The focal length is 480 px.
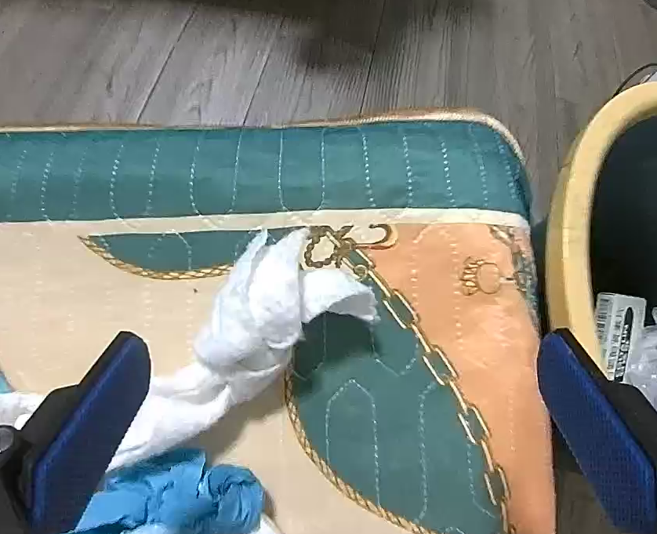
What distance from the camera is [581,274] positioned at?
0.585 ft

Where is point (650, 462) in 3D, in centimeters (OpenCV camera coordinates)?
(5.2, 3.4, 6.2)

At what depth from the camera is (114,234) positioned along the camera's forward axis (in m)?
0.199

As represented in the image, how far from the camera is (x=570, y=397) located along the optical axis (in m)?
0.092

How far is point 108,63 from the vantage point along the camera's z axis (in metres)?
0.503

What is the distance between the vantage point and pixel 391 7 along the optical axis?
555 mm

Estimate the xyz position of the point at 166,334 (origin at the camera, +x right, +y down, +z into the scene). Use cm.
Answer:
(-6.8, 2.9, 19.5)

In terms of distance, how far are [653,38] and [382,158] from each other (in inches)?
27.97

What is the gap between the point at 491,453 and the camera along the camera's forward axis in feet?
0.593

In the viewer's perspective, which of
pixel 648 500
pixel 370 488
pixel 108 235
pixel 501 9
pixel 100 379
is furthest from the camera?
pixel 501 9

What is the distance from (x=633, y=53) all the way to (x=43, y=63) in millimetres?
844

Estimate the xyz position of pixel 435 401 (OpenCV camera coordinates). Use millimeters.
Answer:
(43, 56, 188)

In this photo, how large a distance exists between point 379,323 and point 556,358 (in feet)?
0.332

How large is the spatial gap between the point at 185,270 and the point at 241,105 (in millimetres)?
348

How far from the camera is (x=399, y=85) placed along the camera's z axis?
51.7 centimetres

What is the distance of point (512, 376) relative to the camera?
191mm

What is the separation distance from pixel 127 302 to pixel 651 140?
0.302 meters

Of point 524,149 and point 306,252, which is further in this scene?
point 524,149

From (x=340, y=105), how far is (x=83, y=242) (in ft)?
1.212

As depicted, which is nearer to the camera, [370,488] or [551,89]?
[370,488]

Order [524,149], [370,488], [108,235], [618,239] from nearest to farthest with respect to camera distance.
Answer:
[370,488], [108,235], [618,239], [524,149]

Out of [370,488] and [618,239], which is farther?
[618,239]

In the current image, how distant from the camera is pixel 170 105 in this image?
0.492m
